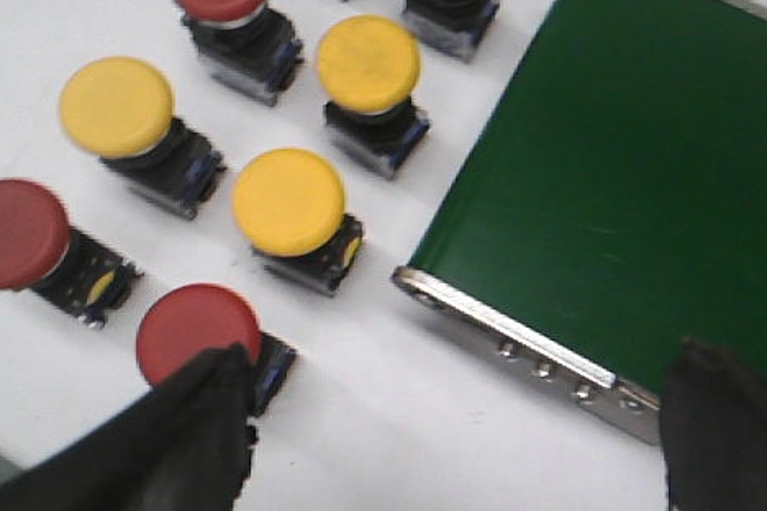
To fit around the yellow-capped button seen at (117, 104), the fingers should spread four centimetres.
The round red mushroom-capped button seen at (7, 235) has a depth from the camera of twenty-six centimetres.
